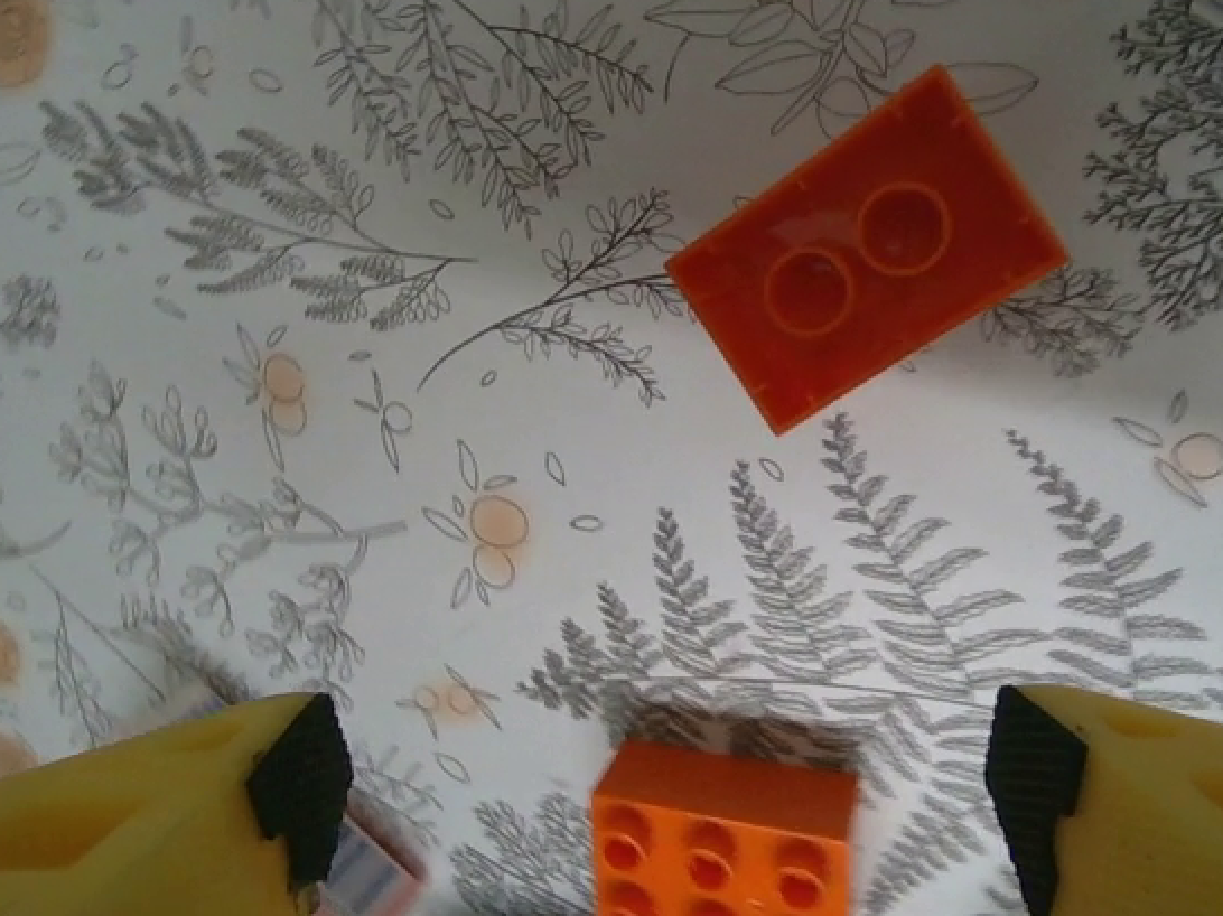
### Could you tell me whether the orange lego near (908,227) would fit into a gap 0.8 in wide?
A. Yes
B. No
B

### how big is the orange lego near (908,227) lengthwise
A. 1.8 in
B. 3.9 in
A

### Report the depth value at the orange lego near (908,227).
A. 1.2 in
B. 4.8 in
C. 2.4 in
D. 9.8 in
B

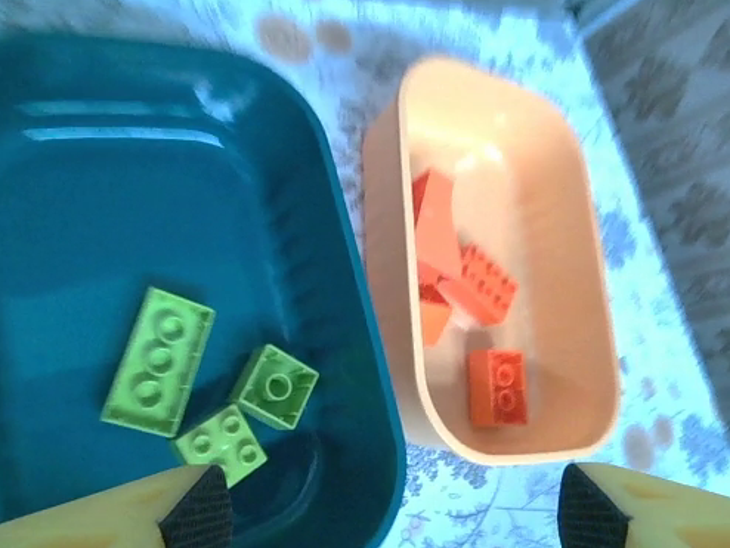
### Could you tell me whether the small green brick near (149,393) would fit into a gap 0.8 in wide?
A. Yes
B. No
B

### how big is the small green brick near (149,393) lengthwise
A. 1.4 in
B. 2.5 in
B

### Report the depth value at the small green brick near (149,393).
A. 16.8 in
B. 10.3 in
B

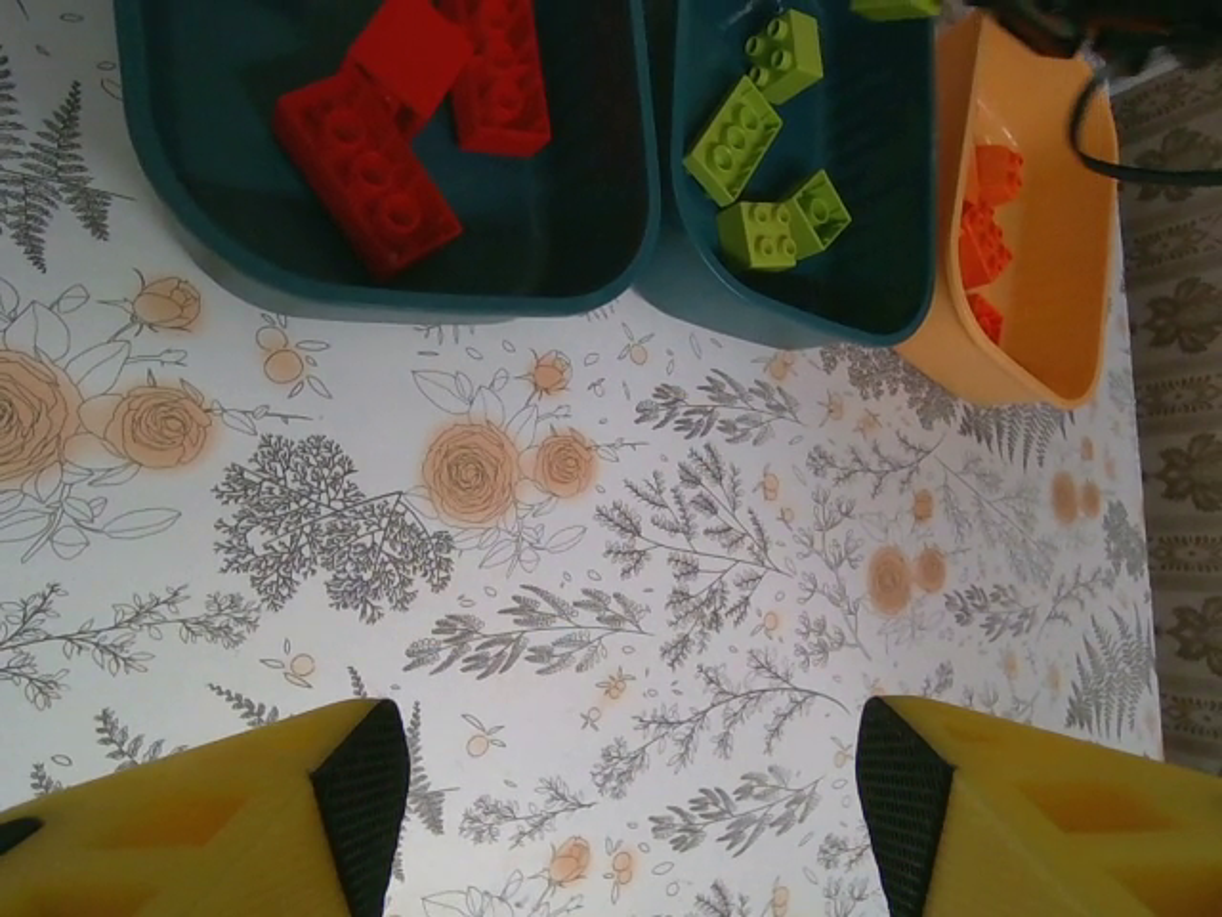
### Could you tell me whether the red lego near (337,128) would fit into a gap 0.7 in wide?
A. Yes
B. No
B

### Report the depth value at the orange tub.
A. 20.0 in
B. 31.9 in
A

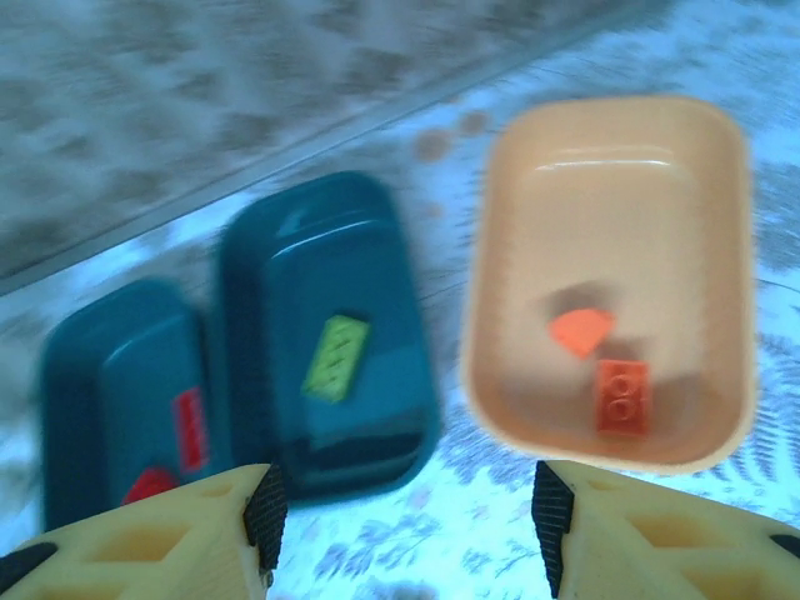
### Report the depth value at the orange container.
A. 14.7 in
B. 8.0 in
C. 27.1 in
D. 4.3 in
A

